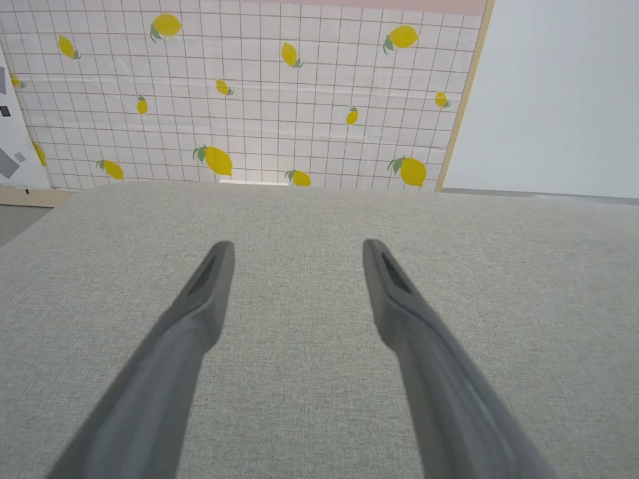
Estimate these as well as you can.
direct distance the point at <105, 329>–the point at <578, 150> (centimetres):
146
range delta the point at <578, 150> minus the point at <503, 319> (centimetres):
89
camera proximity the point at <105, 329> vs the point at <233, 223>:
point at <105, 329>
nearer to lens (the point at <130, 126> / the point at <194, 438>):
point at <194, 438>
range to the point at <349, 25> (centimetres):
79
